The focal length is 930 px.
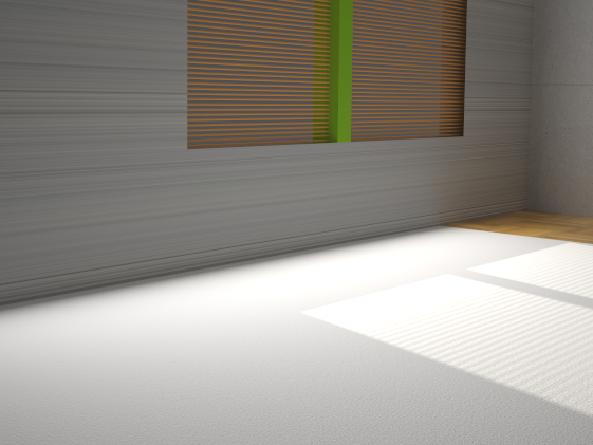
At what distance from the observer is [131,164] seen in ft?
15.7

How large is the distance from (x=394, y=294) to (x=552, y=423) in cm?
184

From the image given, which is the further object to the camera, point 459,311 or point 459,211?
point 459,211

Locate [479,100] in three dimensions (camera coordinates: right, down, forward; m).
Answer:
(1.44, -0.96, 7.25)

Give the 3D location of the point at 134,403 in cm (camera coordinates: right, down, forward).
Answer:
(-50, 56, 300)

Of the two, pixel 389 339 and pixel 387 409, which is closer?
pixel 387 409

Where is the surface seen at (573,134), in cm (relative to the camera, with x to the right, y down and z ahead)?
(232, -73, 765)

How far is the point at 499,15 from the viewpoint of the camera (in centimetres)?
735

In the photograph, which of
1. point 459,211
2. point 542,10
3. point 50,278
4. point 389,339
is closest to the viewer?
point 389,339

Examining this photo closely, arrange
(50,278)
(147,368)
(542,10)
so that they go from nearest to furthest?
1. (147,368)
2. (50,278)
3. (542,10)

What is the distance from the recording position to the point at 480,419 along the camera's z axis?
9.30 feet

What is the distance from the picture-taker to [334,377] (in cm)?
325

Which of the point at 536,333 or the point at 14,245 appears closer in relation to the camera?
the point at 536,333

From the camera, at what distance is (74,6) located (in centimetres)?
445

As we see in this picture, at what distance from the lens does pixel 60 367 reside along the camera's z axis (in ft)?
11.1

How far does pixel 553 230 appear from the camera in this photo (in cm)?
677

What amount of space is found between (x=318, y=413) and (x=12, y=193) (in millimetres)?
2086

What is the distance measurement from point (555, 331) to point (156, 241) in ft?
7.04

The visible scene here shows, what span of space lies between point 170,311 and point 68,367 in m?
0.88

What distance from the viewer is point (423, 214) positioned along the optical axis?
22.3 feet

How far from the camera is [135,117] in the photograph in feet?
15.7

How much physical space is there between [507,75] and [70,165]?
4.23 meters

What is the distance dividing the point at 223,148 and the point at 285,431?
273 centimetres
